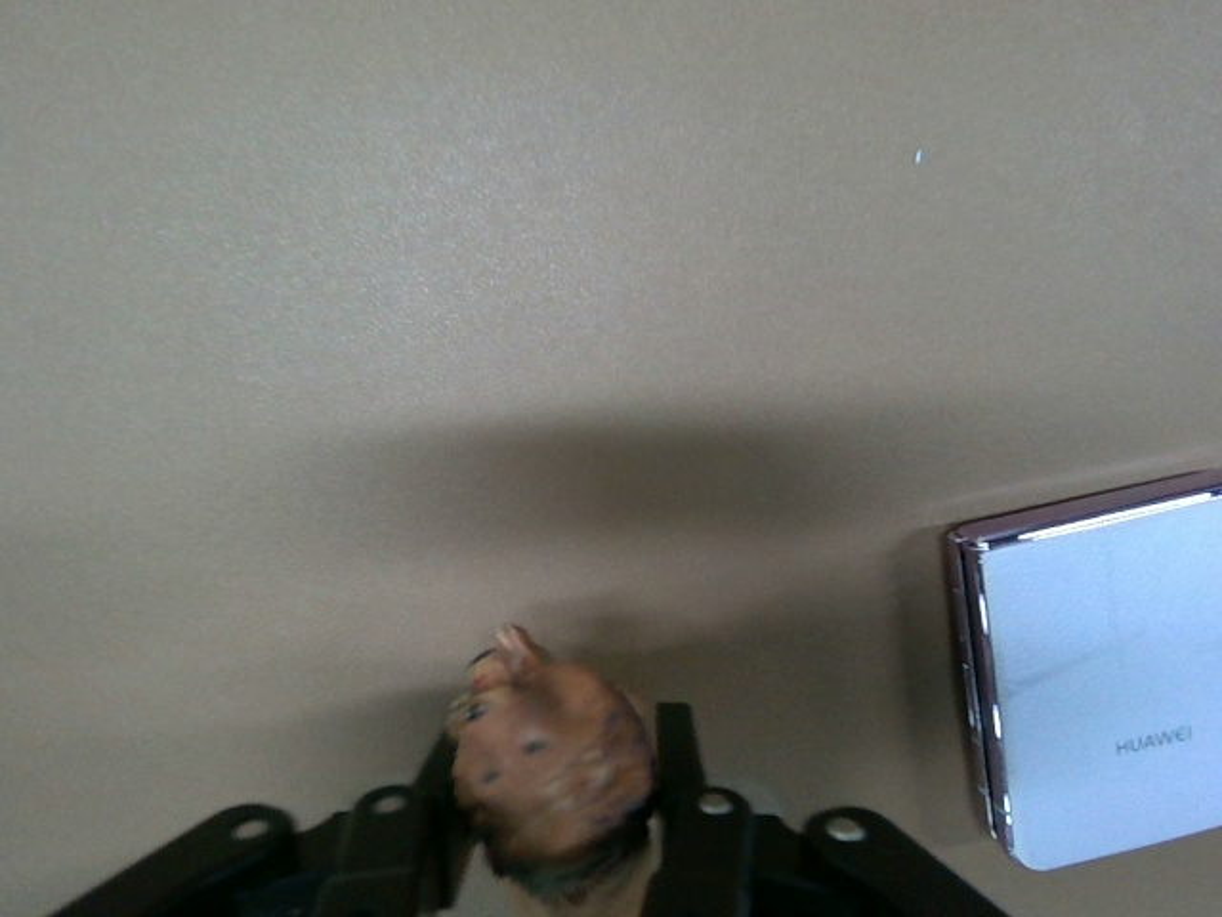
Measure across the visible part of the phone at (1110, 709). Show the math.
Real span: about 8.5 cm
Endpoints: (1077, 497), (1133, 848)
Span in pixels = sqrt((1133 - 1077)^2 + (848 - 497)^2) = 355 px
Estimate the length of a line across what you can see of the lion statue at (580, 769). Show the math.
Real span: about 3.4 cm
Endpoints: (453, 781), (655, 763)
Span in pixels = sqrt((655 - 453)^2 + (781 - 763)^2) = 203 px
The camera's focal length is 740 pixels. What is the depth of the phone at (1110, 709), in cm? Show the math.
Depth = focal length * real span / span in pixels = 740 * 8.5 / 355 = 17.7 cm
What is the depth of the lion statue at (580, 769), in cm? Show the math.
Depth = focal length * real span / span in pixels = 740 * 3.4 / 203 = 12.4 cm
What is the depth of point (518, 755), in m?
0.12
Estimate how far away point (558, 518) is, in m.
0.17
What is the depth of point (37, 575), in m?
0.17
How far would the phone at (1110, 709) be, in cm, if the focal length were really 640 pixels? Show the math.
Depth = focal length * real span / span in pixels = 640 * 8.5 / 355 = 15.3 cm
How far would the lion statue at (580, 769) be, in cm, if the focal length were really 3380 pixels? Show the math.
Depth = focal length * real span / span in pixels = 3380 * 3.4 / 203 = 56.6 cm
